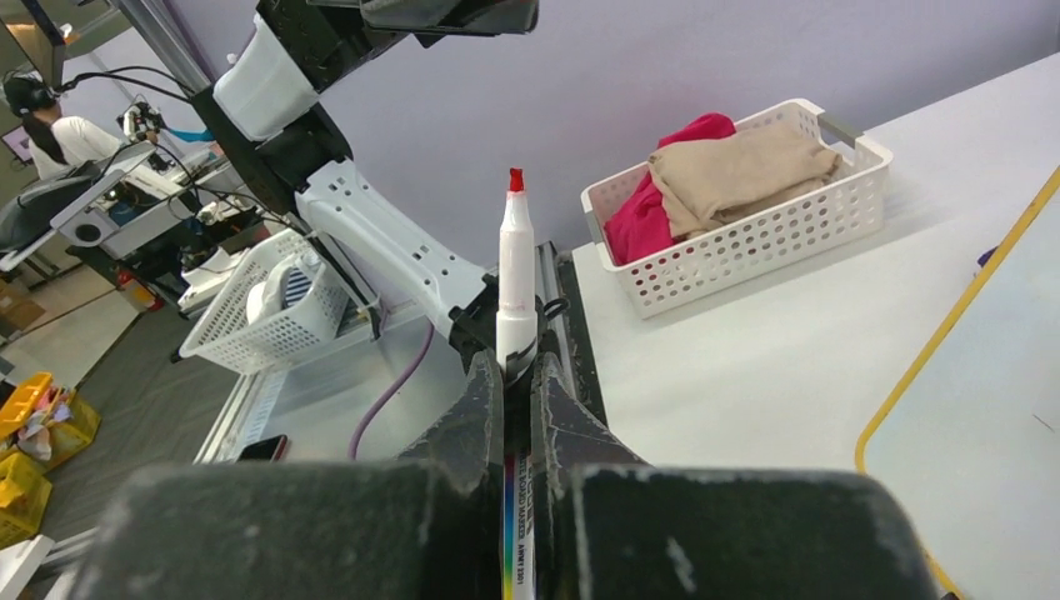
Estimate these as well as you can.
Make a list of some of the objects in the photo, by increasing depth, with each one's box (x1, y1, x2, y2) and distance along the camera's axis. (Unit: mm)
whiteboard with yellow edge: [855, 169, 1060, 599], 297 mm
white plastic basket: [581, 99, 892, 319], 537 mm
beige folded cloth: [649, 122, 841, 239], 563 mm
red cloth: [604, 114, 735, 265], 627 mm
white plastic basket: [180, 230, 349, 375], 843 mm
yellow plastic bin: [46, 392, 101, 470], 2879 mm

